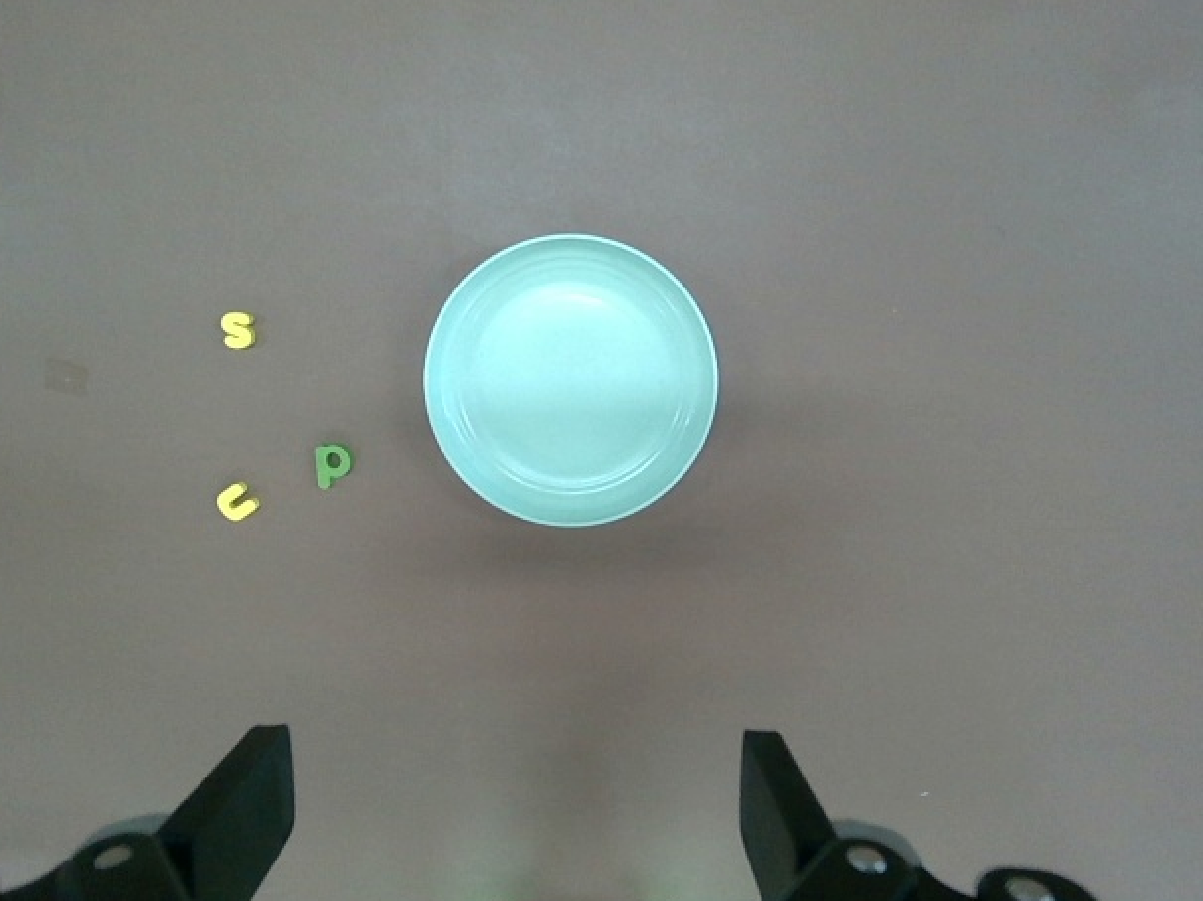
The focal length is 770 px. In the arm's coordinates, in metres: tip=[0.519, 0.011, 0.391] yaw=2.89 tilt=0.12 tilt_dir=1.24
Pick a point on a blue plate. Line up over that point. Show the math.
Blue plate: at (567, 380)
Going straight down, the gripper lands at: (559, 428)
Gap right in the picture ~ 0.006 m
Gap up in the picture ~ 0.034 m
Picture right, in the arm's axes = (cos(yaw), sin(yaw)) = (cos(2.89), sin(2.89)) = (-0.969, 0.249)
Picture up, in the arm's axes = (-sin(yaw), cos(yaw)) = (-0.249, -0.969)
Move = gap right * picture right + gap up * picture up = 0.006 * (-0.969, 0.249) + 0.034 * (-0.249, -0.969) = (-0.014, -0.031) m
New position = tip + move = (0.519, 0.011) + (-0.014, -0.031) = (0.505, -0.020) m
Length of the move = sqrt((-0.014)**2 + (-0.031)**2) = 0.034 m
Lined up already (within 0.02 m)? 0.034 >= 0.02, so no
